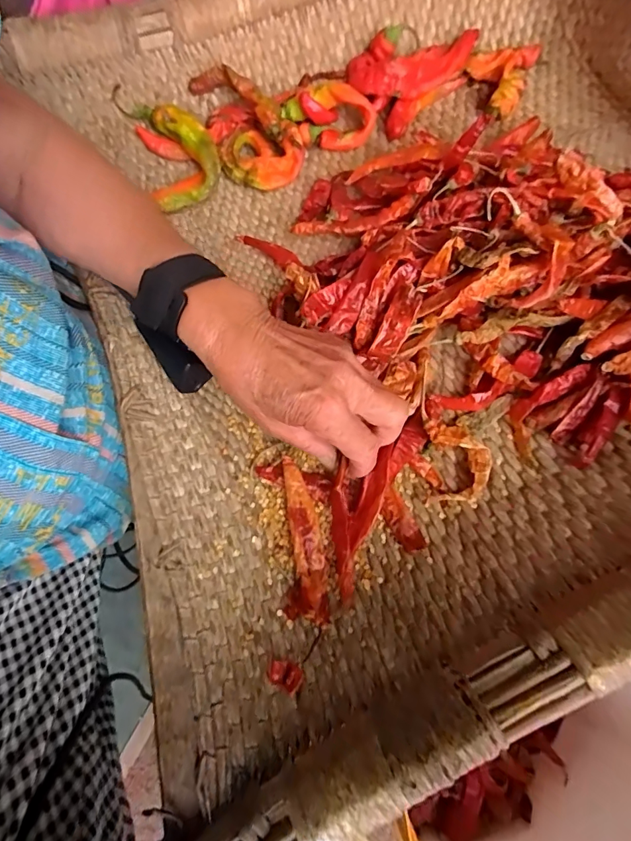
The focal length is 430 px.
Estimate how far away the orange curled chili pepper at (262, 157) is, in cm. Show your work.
Edge pixels: (221, 148), (299, 172)
True size ≈ 7.9 cm
Apparent size = √((299 - 221)² + (172 - 148)²) = 82 px
Distance = focal length · true size / apparent size = 430 · 7.9 / 82 = 41.4 cm
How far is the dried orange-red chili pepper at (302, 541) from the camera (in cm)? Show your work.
Edge pixels: (288, 456), (292, 617)
True size ≈ 10.7 cm
Apparent size = √((292 - 288)² + (617 - 456)²) = 161 px
Distance = focal length · true size / apparent size = 430 · 10.7 / 161 = 28.6 cm
